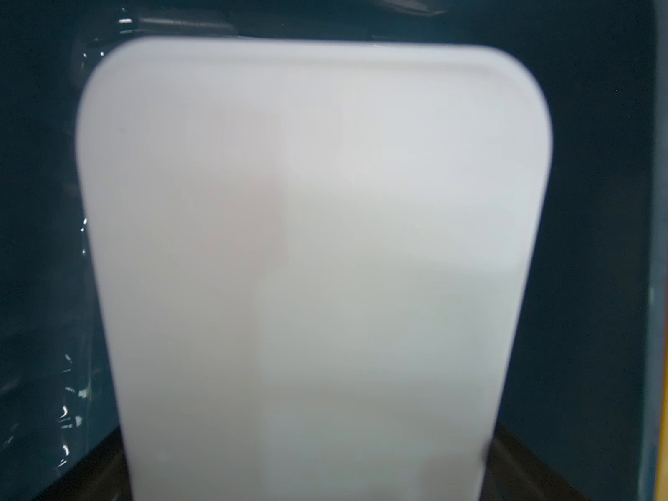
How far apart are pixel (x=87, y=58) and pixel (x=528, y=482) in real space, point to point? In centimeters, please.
20.7 cm.
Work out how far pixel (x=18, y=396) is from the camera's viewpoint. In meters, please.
0.109 m.
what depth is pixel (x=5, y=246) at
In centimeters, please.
10.0 cm.
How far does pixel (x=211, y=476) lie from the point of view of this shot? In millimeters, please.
59 mm.
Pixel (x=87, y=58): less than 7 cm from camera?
No.
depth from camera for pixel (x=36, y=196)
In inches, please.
4.3 in.
